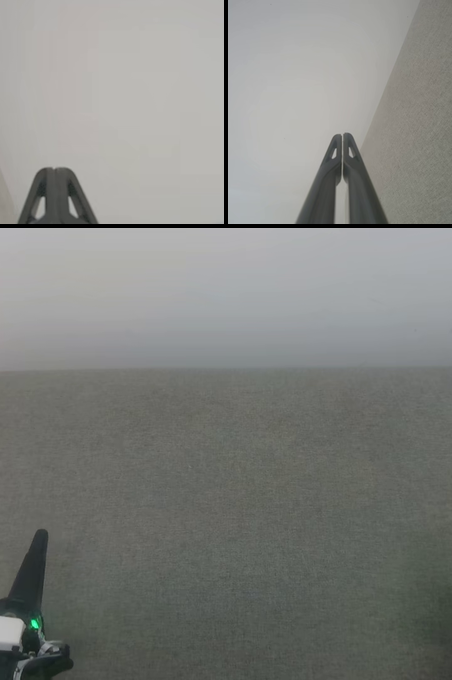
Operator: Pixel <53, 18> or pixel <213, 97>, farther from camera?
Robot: My answer is pixel <213, 97>.
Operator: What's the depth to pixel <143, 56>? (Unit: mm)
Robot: 594 mm or so.
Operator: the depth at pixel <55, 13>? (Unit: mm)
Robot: The camera is 543 mm from pixel <55, 13>.
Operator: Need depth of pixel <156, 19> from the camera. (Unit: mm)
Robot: Approximately 566 mm.
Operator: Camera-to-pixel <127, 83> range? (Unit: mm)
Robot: Estimated at 615 mm.
